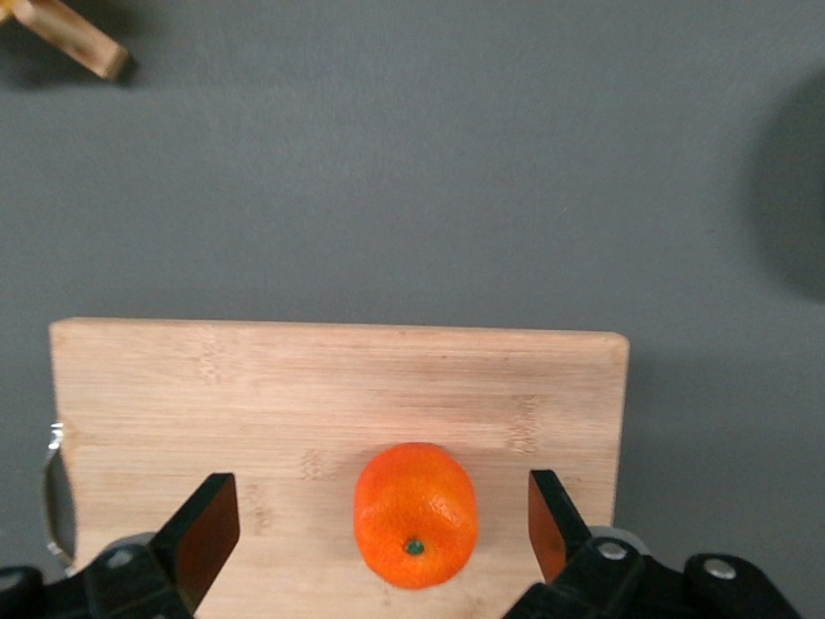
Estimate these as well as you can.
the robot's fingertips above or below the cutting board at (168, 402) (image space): below
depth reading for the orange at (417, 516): 24.4 centimeters
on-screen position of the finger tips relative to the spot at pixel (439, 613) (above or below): above
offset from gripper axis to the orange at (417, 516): right by 1.0 centimeters, then down by 4.3 centimeters
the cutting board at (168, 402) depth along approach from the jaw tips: 12.8 centimeters
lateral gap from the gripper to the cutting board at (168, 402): left by 13.6 centimeters
